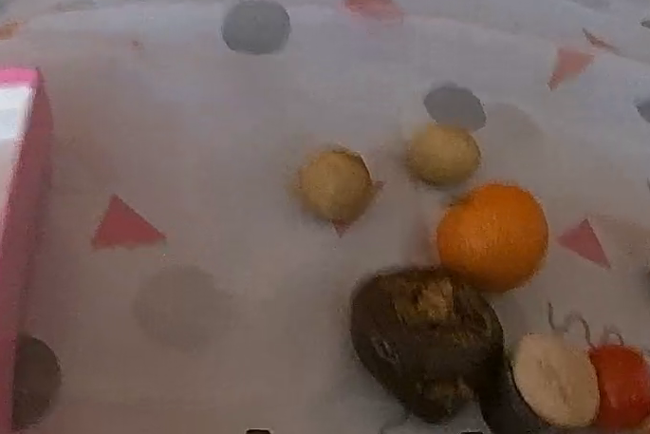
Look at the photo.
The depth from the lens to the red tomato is 170 mm.
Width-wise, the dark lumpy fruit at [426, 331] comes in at 44 mm.
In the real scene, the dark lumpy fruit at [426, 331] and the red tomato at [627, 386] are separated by 70 mm, point to point.
